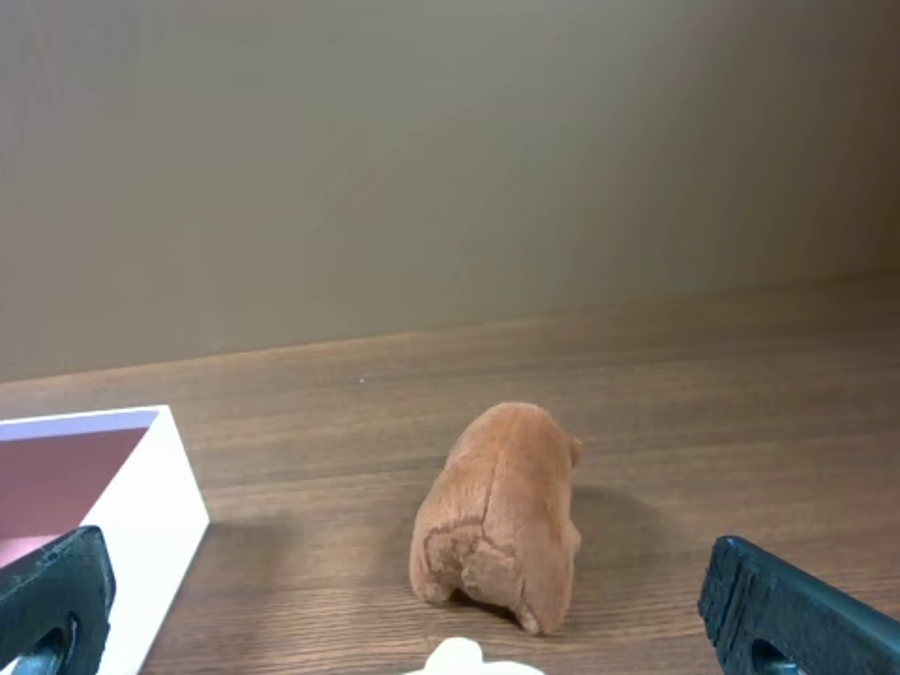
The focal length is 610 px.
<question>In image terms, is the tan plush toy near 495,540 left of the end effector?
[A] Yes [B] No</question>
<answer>B</answer>
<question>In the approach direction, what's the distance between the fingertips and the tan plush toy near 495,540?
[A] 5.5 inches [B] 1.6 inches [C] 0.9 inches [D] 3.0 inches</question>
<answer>A</answer>
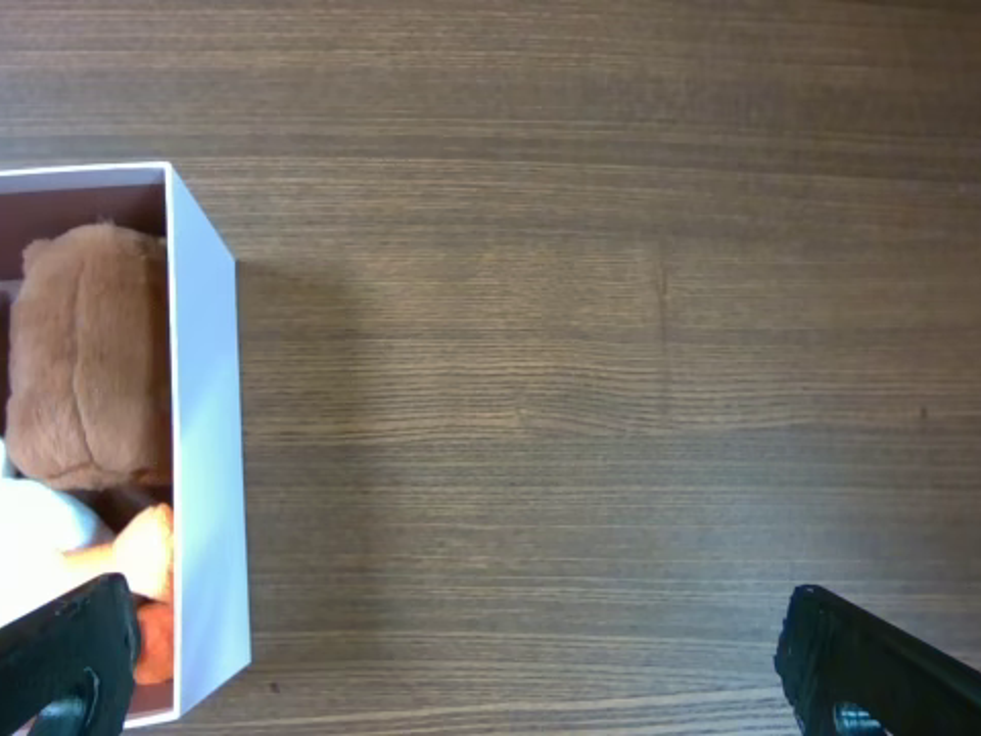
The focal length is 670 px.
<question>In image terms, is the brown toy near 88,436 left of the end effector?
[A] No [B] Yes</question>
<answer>B</answer>
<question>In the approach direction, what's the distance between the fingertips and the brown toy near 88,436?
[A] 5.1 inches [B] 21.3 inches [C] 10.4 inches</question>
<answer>A</answer>
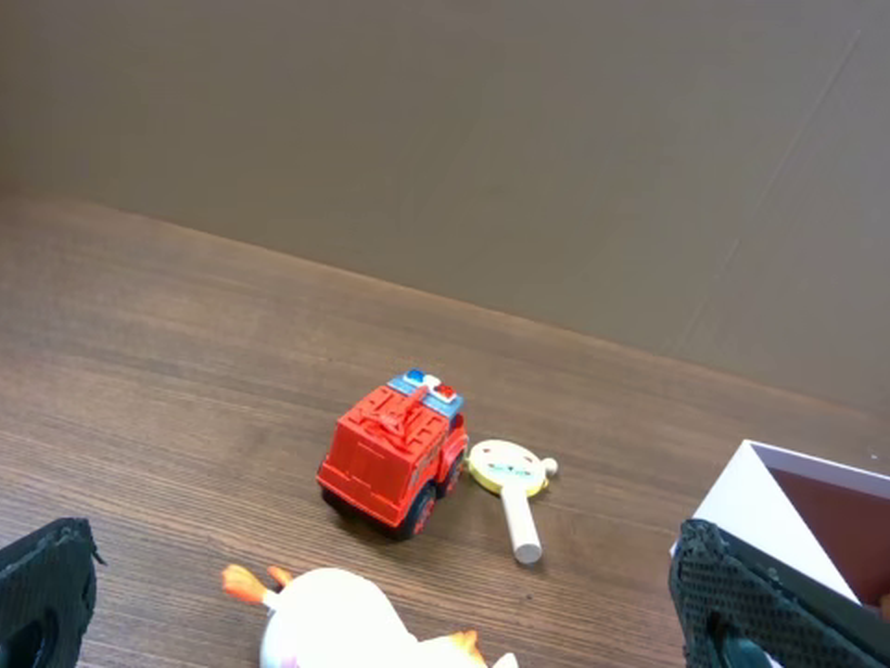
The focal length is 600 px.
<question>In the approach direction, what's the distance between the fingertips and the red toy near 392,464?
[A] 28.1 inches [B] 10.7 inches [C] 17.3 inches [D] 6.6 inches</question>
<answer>D</answer>
